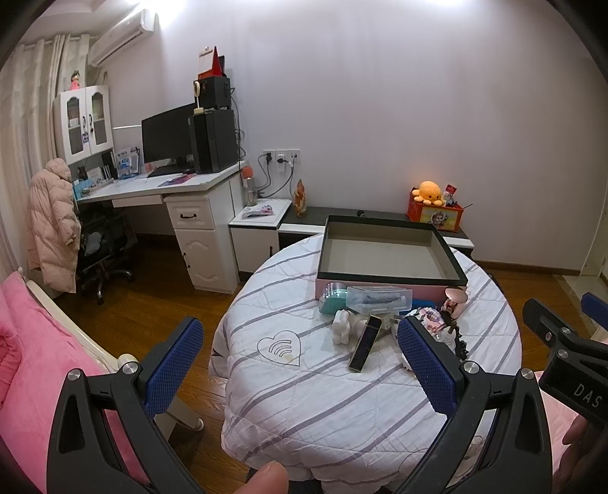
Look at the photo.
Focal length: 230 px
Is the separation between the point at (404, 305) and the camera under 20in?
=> yes
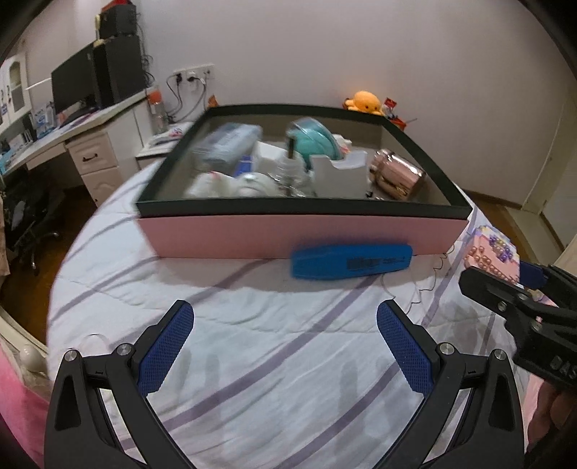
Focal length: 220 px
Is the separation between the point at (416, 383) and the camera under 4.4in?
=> yes
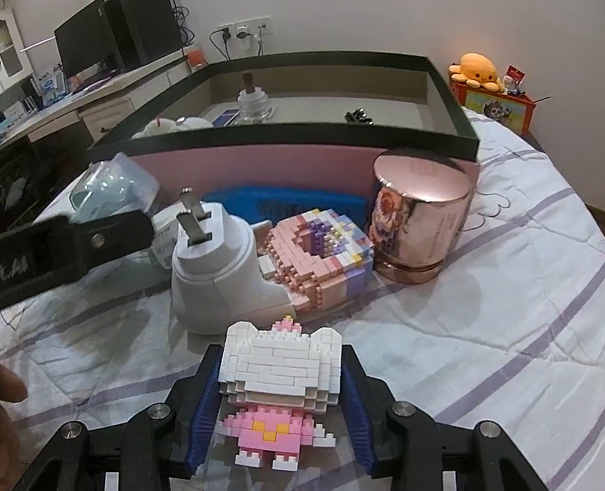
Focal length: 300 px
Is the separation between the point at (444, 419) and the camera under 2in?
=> no
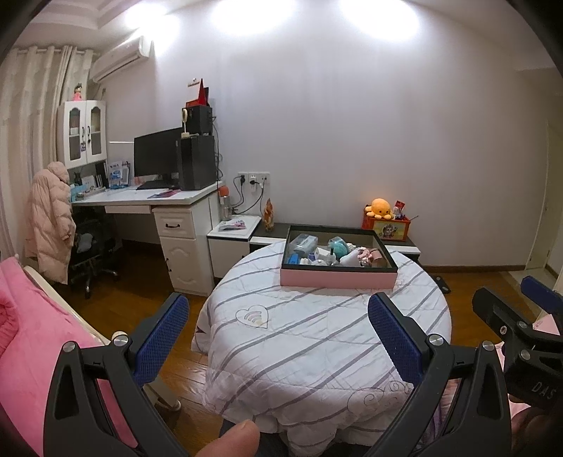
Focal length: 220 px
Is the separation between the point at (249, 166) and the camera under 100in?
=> yes
